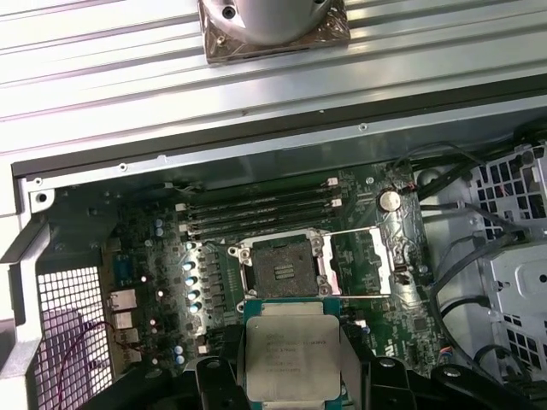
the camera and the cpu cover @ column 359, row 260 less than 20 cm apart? No.
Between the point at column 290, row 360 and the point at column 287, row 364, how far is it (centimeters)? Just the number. 0.2
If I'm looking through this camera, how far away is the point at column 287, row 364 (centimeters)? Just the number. 15.3
